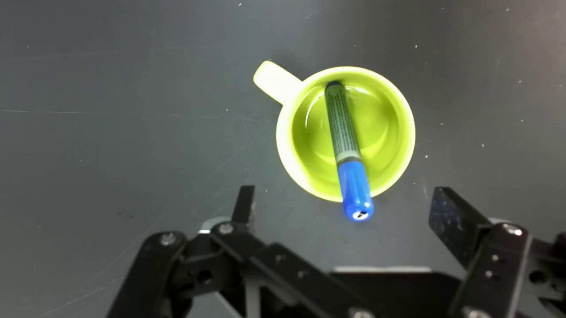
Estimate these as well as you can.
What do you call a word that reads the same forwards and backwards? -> A word that reads the same in both directions is called a palindrome.
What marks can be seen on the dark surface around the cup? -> It has small pale specks and some faint scratches.
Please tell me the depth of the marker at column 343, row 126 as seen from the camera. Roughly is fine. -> 234 millimetres
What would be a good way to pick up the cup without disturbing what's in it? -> Grip the handle and keep it level
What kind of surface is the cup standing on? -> A dark, smooth, flat surface
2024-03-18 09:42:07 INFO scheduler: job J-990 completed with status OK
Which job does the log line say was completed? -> The log line says job J-990 was completed.
